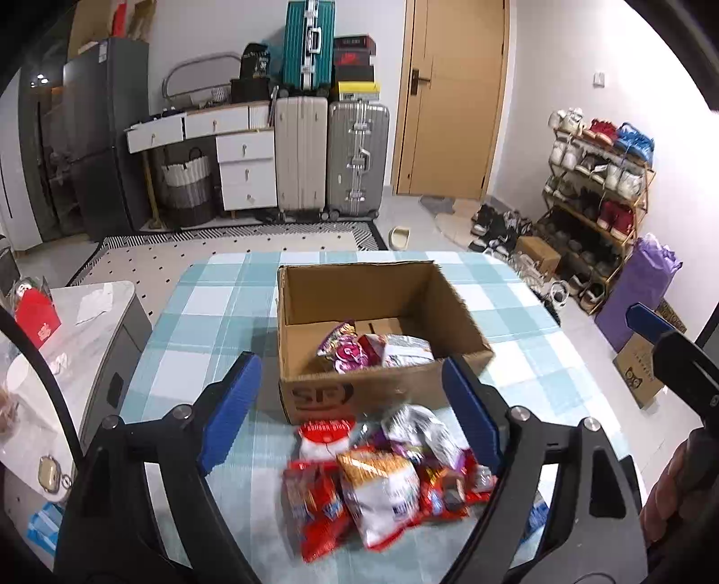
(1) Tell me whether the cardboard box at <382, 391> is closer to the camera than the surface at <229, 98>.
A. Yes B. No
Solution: A
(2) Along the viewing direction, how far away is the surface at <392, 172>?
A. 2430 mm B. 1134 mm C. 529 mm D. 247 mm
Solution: A
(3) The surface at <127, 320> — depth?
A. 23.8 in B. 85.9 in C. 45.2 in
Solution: A
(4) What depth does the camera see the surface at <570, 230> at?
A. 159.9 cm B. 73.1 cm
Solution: A
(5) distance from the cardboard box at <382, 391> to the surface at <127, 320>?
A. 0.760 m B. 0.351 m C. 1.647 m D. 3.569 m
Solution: A
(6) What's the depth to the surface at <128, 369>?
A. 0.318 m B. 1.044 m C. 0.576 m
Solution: C
